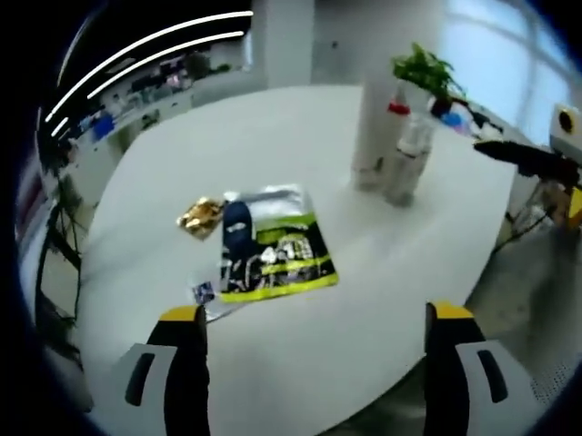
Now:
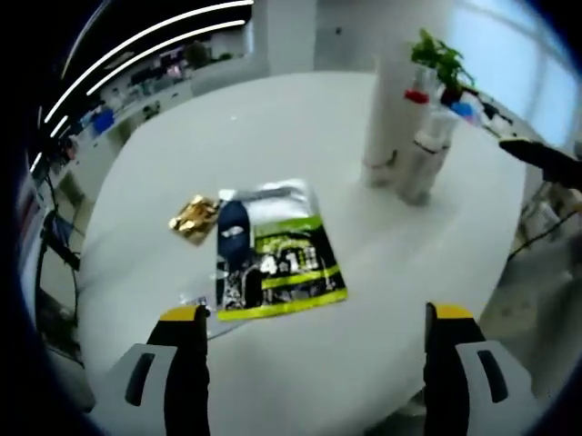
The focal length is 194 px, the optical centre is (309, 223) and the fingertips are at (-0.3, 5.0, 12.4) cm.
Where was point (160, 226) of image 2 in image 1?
[167, 223]
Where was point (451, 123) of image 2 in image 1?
[428, 131]
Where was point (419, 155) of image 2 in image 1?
[401, 160]
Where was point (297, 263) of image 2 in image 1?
[294, 253]
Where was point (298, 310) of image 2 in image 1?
[295, 292]
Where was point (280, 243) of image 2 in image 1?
[279, 236]
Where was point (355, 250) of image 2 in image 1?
[345, 243]
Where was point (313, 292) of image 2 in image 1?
[307, 277]
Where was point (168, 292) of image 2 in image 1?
[174, 280]
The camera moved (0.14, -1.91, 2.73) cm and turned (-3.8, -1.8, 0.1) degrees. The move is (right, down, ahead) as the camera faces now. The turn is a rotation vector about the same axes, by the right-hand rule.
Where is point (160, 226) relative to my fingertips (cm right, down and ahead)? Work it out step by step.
In image 1: (167, 223)
Lens distortion: too large to triangulate
Estimated depth: about 20.5 cm
Right of the camera: about -20.2 cm
Down from the camera: about 0.4 cm
Offset = (right, down, depth) - fingertips = (-20.2, 0.4, 20.5) - (-0.3, 5.0, 12.4) = (-19.9, -4.6, 8.1) cm
Between the fingers? no
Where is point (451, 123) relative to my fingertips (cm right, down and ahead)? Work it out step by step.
In image 1: (428, 131)
Lens distortion: too large to triangulate
Estimated depth: about 14.8 cm
Right of the camera: about 15.6 cm
Down from the camera: about -11.0 cm
Offset = (right, down, depth) - fingertips = (15.6, -11.0, 14.8) - (-0.3, 5.0, 12.4) = (15.9, -16.0, 2.4) cm
Between the fingers? no
